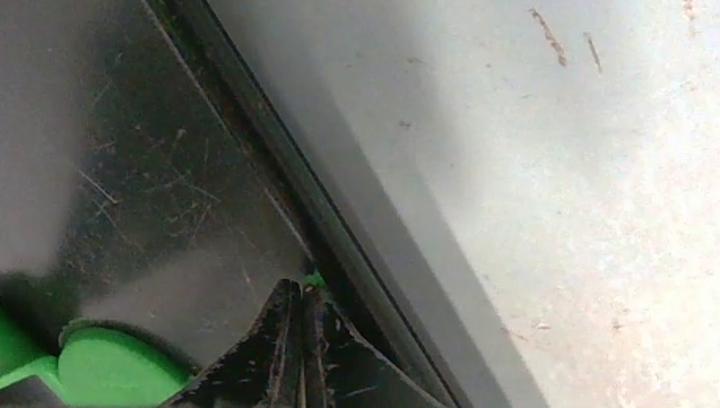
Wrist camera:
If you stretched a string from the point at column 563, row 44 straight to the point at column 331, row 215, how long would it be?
approx 5.4 centimeters

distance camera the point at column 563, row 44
It's 10.3 centimeters away.

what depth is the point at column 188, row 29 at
Looks like 12.2 centimeters.

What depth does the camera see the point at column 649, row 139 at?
It's about 10.7 centimeters away.

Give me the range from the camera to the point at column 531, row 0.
About 10.1 centimeters.

